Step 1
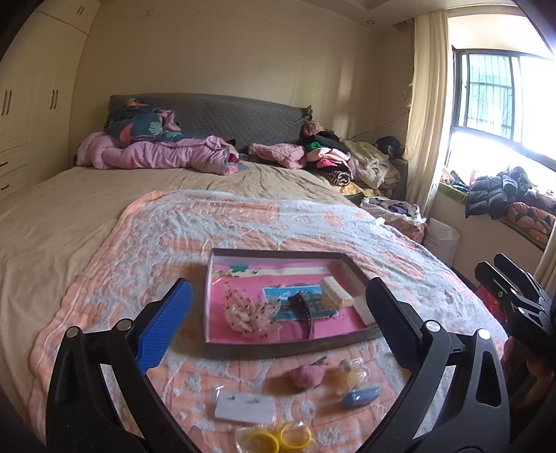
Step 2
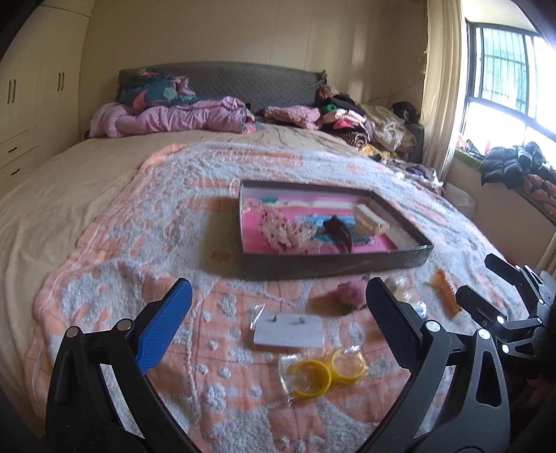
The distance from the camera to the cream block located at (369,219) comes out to 331 millimeters.
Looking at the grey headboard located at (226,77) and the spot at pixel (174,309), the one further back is the grey headboard located at (226,77).
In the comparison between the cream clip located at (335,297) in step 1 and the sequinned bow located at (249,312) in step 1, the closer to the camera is the sequinned bow.
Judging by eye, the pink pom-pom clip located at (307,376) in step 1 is 197 millimeters from the camera.
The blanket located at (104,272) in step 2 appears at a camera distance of 193 millimeters.
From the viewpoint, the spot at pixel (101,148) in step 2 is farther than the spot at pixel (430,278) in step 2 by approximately 486 millimeters.
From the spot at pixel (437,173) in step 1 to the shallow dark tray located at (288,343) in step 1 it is 1934 millimeters.
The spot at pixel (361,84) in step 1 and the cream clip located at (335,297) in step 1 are 2793 millimeters apart.
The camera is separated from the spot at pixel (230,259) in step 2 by 262 millimeters.
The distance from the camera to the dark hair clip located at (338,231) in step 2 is 321 millimeters.
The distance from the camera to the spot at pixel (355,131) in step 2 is 1596 millimeters.
